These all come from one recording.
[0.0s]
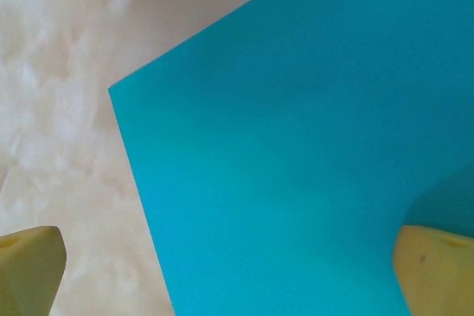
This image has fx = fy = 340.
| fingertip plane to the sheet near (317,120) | 2.3 cm. |
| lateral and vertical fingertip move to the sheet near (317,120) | Right 2.6 cm and up 2.6 cm. |
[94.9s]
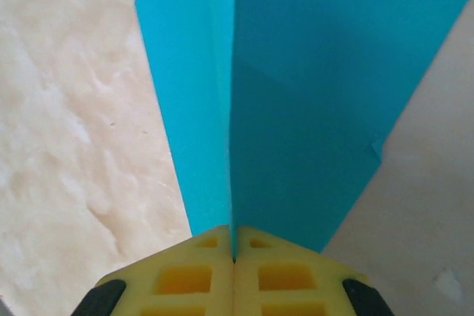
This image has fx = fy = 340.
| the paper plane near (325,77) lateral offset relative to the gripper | Right 2.6 cm. |
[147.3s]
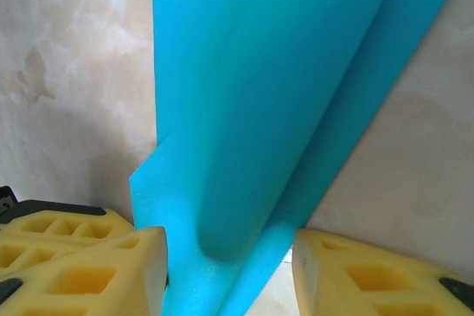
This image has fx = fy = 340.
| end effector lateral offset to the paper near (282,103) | Right 1.0 cm. |
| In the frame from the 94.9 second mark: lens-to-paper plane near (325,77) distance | 9.3 cm. |
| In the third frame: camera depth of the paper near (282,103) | 7.1 cm. |
